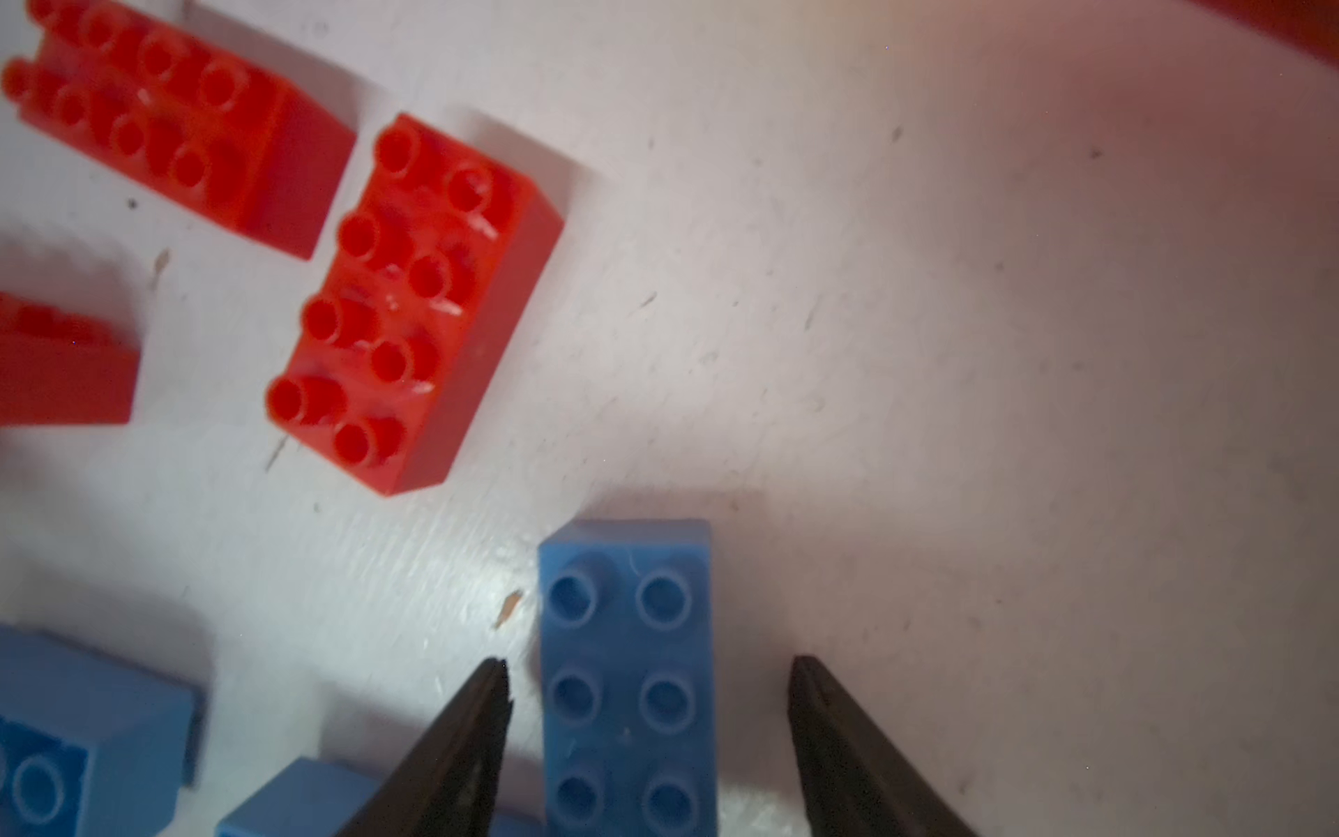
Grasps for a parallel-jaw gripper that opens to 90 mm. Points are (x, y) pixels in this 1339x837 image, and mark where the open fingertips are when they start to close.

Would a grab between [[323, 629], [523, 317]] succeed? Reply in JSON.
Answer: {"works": false, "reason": "finger_hits_object"}

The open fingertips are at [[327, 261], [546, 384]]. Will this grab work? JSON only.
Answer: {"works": true}

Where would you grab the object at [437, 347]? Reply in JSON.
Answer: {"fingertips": [[354, 511], [517, 119]]}

